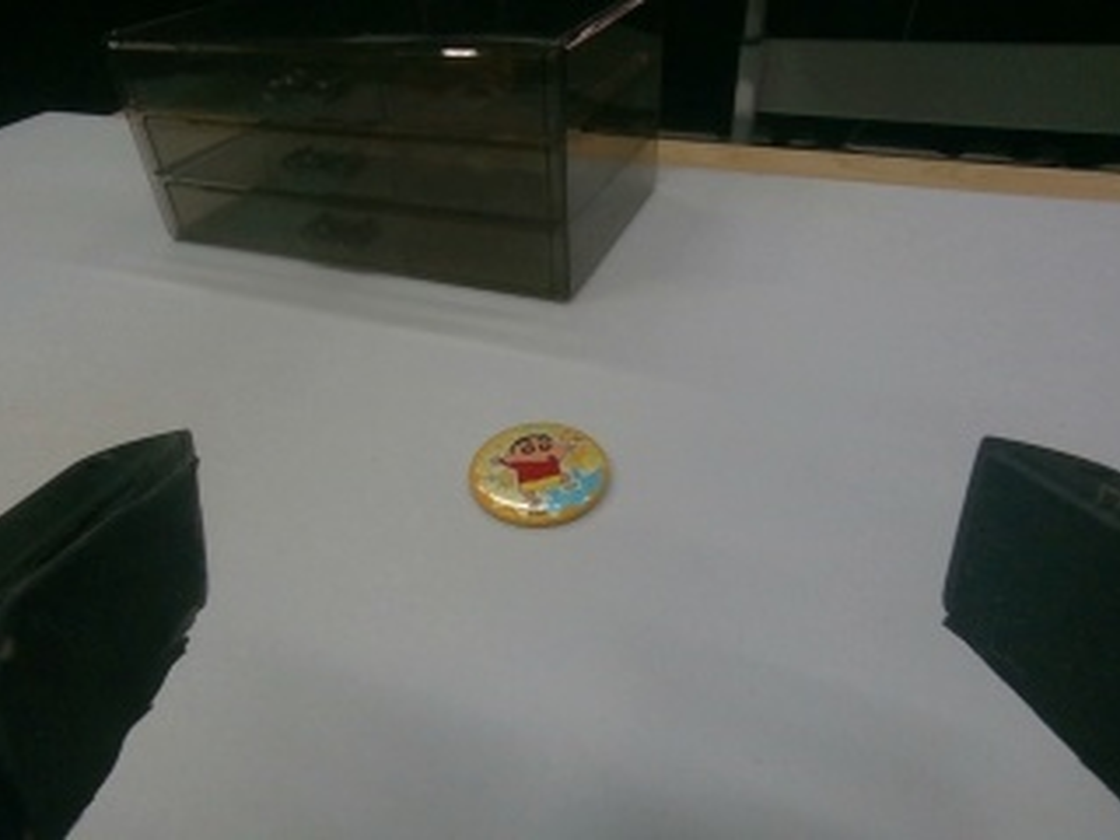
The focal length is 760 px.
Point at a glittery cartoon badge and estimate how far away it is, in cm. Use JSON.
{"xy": [540, 467], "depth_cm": 24.2}
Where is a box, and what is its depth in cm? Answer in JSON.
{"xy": [411, 138], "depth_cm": 31.4}
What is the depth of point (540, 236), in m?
0.314
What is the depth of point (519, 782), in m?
0.170
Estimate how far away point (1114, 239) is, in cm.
32.9
